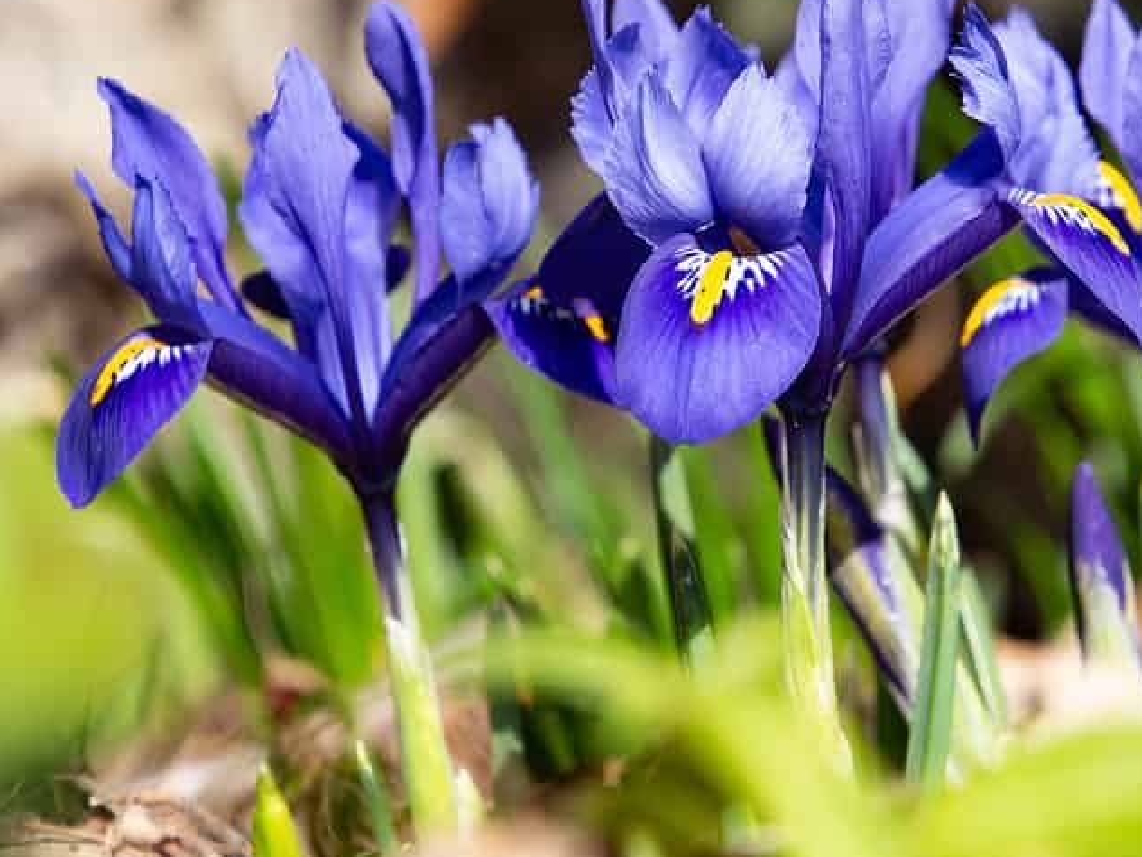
Operator: How wide do my fingers need to spread to hold the grass blade near column 937, row 655? Give it in meters.
Robot: Approximately 0.004 metres.
Operator: The iris flower in profile near column 322, row 307: how wide? Give it in meters.
Robot: I'd put it at 0.058 metres.
Operator: Set the gripper width for the iris stem near column 809, row 587: how wide is it? Give it in meters.
Robot: That'd be about 0.007 metres.
Operator: size check: the iris petal near column 410, row 127 or the iris flower in profile near column 322, row 307, which wins?
Robot: The iris flower in profile comes out bigger.
